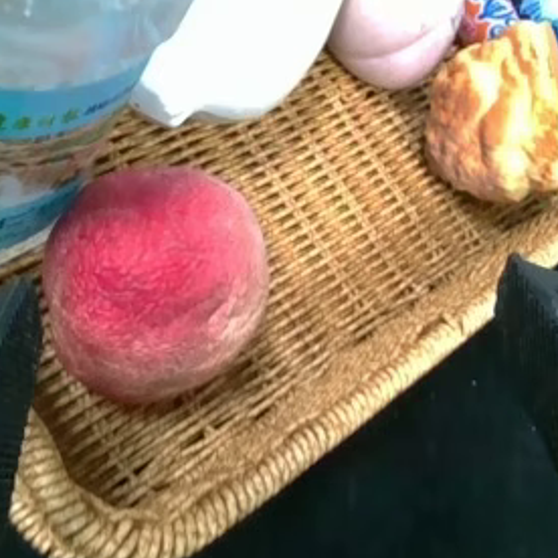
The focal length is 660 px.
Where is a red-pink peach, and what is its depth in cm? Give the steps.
Location: (158, 280)
Edge pixels: (128, 169), (183, 391)
Span in the image = sqrt((183 - 128)**2 + (391 - 169)**2) = 229 px
Real span ~ 6.6 cm
Depth = focal length * real span / span in the image = 660 * 6.6 / 229 = 19.0 cm
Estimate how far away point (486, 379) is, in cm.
29.8
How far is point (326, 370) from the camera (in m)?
0.25
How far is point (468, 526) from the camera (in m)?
0.27
